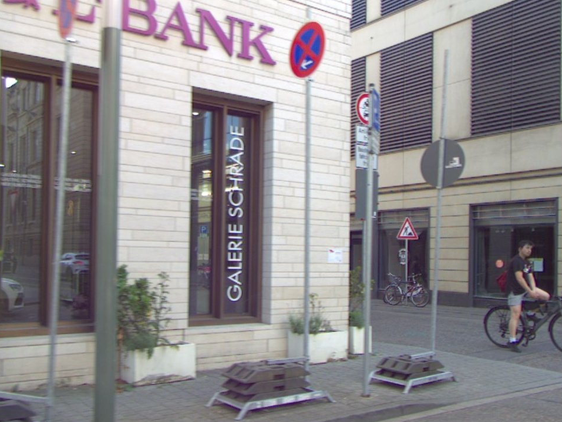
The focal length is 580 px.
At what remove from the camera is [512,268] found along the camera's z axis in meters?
9.95

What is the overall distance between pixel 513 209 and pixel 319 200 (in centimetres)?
1324

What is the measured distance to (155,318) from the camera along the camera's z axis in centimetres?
690

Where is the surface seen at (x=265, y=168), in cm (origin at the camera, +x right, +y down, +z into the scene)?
(-24, -58, 833)

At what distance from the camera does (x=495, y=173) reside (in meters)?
20.6

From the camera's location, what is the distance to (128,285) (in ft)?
22.1

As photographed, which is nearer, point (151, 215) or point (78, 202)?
point (151, 215)

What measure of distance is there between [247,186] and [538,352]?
5283 millimetres

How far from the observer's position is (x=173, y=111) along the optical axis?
734 centimetres

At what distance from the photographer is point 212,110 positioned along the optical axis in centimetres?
807

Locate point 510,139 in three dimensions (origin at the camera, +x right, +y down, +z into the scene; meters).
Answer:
(7.37, -2.21, 20.13)

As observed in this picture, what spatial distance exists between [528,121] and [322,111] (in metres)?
17.4

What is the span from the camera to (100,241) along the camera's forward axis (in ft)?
15.2

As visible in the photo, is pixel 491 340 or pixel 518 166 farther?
pixel 518 166

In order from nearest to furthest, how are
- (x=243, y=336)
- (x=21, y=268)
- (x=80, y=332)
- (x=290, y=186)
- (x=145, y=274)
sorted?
1. (x=80, y=332)
2. (x=145, y=274)
3. (x=243, y=336)
4. (x=290, y=186)
5. (x=21, y=268)

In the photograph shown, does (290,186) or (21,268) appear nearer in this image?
(290,186)

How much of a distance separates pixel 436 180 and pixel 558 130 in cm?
1302

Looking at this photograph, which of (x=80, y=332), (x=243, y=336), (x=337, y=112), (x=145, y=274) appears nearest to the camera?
(x=80, y=332)

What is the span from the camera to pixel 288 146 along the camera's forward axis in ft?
27.7

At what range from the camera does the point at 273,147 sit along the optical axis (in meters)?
8.31

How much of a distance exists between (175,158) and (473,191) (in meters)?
15.9

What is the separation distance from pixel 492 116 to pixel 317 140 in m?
13.7

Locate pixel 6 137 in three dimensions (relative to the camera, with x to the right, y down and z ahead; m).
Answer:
(-4.70, -1.22, 9.45)
